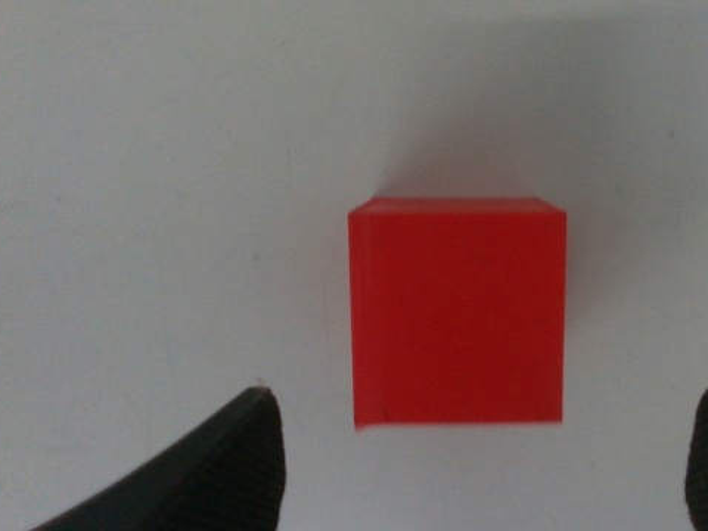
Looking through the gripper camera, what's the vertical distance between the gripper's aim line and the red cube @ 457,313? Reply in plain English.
Jog 0.008 meters up.
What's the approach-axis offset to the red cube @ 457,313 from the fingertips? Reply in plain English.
0.037 meters from the fingertips.
